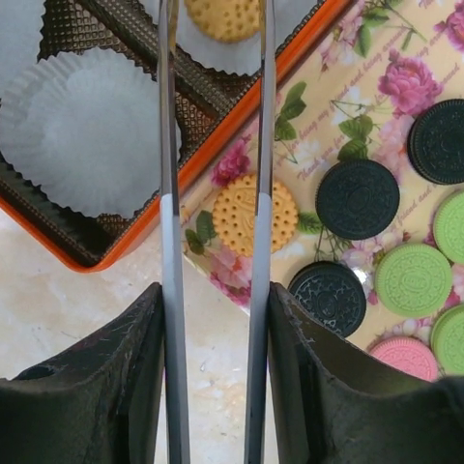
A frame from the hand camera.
Turn this picture through a full turn: is the black cookie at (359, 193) then on the left or right of it?
Answer: right
To keep a napkin apart from the flowered tray at (410, 53), which side of the photo, right or left, should it be placed on?
Answer: left
